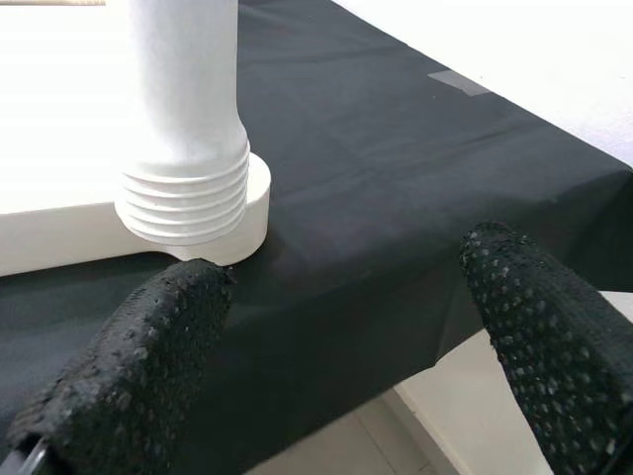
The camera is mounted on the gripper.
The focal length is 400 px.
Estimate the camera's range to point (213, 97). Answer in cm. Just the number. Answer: 13.0
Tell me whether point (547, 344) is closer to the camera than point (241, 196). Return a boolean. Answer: true
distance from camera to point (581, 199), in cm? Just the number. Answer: 27.3
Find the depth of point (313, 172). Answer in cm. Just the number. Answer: 24.5
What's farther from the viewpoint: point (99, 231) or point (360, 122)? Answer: point (360, 122)
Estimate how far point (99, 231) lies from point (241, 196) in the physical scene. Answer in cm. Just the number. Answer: 6.3
